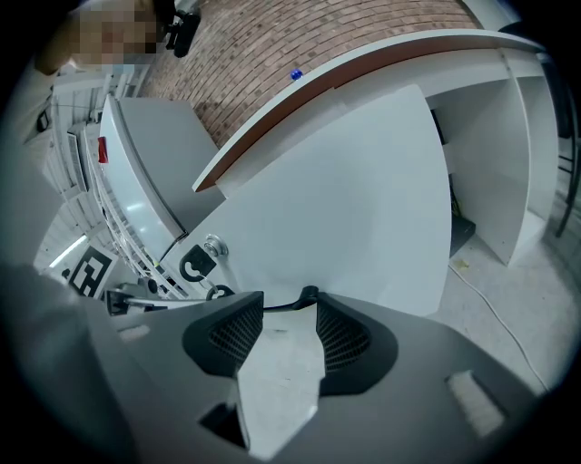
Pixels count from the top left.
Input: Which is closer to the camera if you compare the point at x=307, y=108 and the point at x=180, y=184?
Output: The point at x=307, y=108
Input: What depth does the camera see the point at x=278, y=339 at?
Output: 606 mm
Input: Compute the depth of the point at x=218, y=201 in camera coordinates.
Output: 629 mm
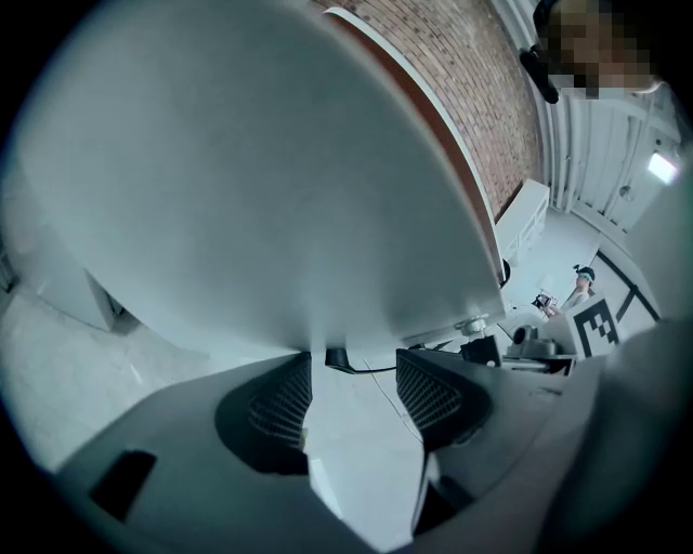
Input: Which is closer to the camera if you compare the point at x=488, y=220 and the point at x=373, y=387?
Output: The point at x=488, y=220
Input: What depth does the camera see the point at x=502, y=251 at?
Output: 1197 mm
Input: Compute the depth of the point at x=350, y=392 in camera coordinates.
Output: 546 mm
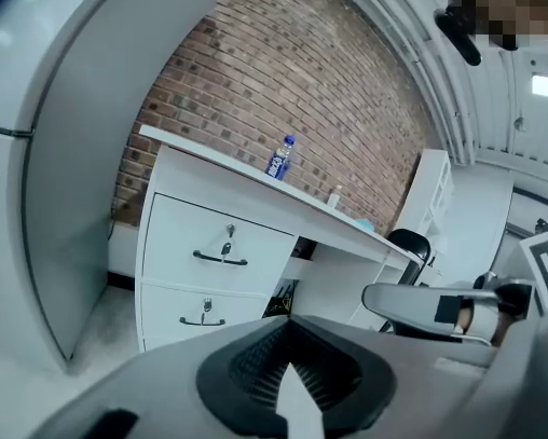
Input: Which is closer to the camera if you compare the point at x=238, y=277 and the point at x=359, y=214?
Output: The point at x=238, y=277
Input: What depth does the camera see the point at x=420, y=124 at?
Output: 1301 mm
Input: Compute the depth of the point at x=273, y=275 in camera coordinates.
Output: 390 mm
